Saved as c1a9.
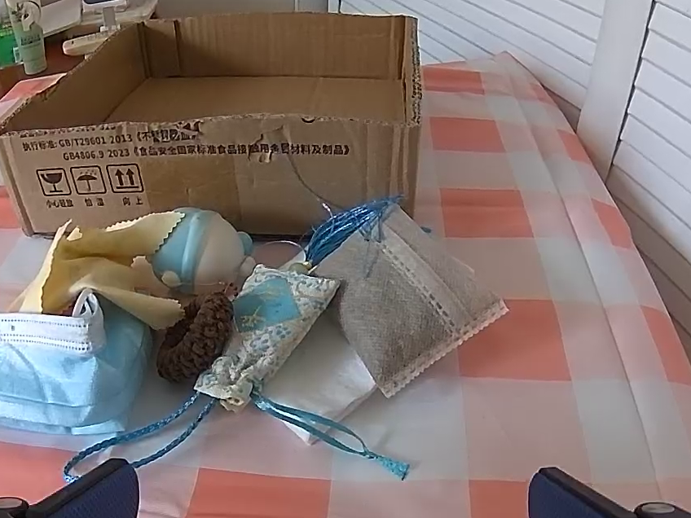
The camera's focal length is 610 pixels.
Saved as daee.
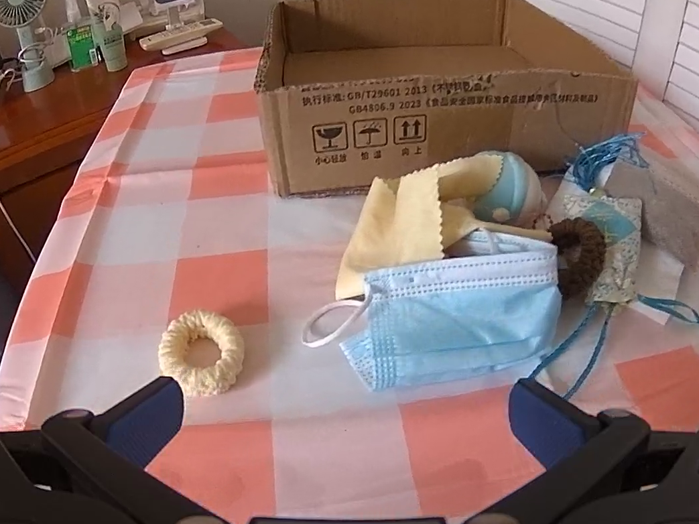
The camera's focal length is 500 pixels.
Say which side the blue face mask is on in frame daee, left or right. right
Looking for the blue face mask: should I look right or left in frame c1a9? left
